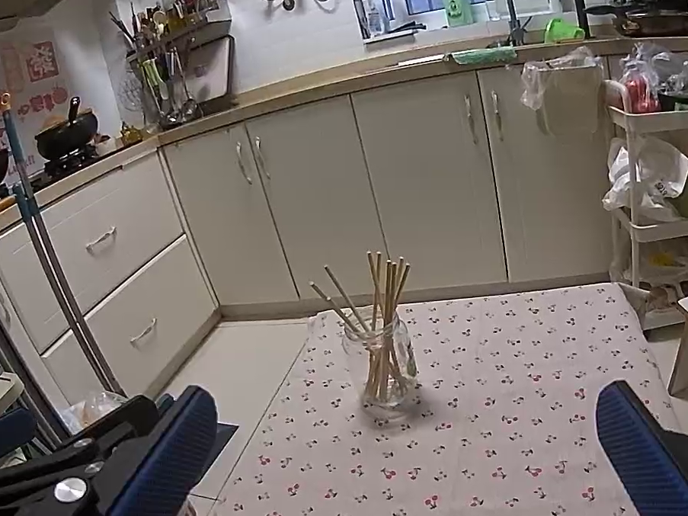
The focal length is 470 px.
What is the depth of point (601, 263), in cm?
138.6
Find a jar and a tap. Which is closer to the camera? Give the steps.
Jar: at (380, 363), depth ~ 56.1 cm
Tap: at (516, 26), depth ~ 147.8 cm
Depths: 56.1 < 147.8
Closer to the camera: jar
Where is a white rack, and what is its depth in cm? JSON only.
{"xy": [660, 122], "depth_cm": 93.8}
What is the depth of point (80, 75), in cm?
161.4
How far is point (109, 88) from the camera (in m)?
1.798
